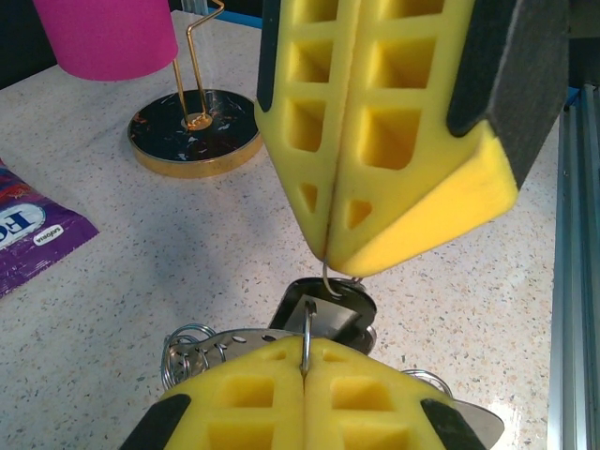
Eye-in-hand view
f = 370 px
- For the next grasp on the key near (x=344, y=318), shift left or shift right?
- right
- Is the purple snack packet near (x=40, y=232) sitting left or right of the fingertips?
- left
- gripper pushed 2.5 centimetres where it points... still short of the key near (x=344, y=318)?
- no
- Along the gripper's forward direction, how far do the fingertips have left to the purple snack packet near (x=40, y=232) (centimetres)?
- 20.0 centimetres
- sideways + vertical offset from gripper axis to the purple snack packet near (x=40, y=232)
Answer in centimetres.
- 22.6 centimetres to the left / 7.3 centimetres down
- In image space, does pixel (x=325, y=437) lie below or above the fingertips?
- below
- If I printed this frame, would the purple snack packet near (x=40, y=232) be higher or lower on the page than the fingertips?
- higher
